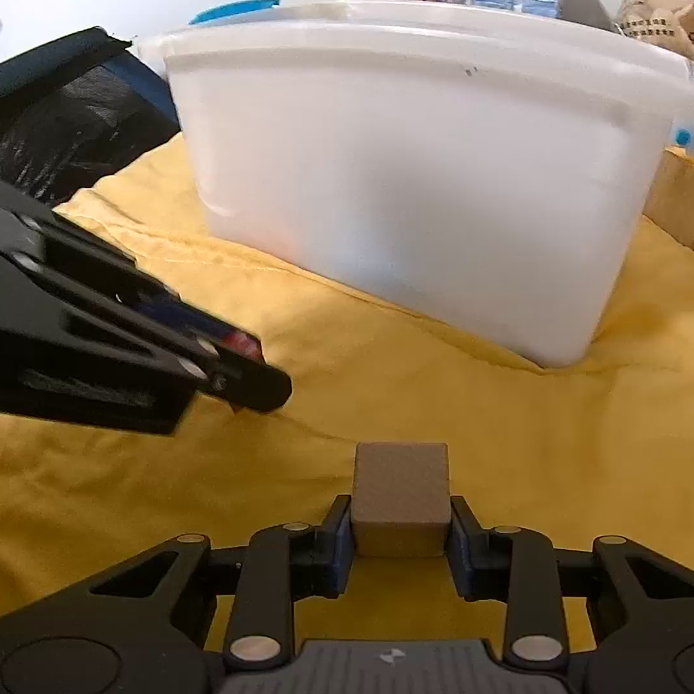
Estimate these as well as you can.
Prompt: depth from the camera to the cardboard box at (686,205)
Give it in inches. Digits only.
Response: 11.3

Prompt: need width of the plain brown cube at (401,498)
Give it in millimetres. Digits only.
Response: 25

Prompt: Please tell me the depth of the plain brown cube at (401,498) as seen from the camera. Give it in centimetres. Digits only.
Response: 12.2

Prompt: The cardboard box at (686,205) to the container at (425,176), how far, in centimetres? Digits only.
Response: 23.9

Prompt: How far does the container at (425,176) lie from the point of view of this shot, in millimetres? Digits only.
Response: 168

